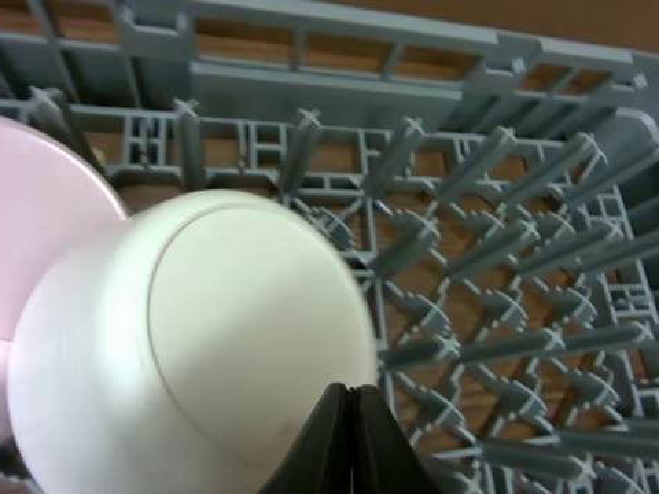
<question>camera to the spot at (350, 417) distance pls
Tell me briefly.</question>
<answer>I'd say 7.8 centimetres.</answer>
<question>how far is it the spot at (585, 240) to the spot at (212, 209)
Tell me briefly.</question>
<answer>About 20.2 centimetres apart.</answer>
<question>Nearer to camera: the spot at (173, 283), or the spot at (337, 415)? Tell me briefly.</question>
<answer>The spot at (337, 415) is nearer.</answer>
